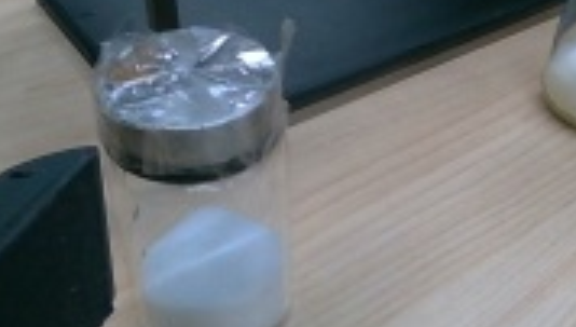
1. What is the depth value of the spot at pixel (477, 215)?
12.4 inches
2. How far from the camera would you say the spot at pixel (231, 66) is?
8.3 inches
3. How far would I have to move to get from the spot at pixel (231, 66) to the spot at pixel (173, 4) in a straight line?
3.3 inches
4. Check whether the distance from the camera to the spot at pixel (496, 69) is below 30 inches. Reply YES or NO.
YES
5. The spot at pixel (50, 89) is how far from the camera?
15.6 inches
6. camera to the spot at pixel (461, 254) distance pls
11.7 inches
7. am i right that the spot at pixel (173, 4) is further from camera than the spot at pixel (351, 153)
Reply YES or NO.
NO
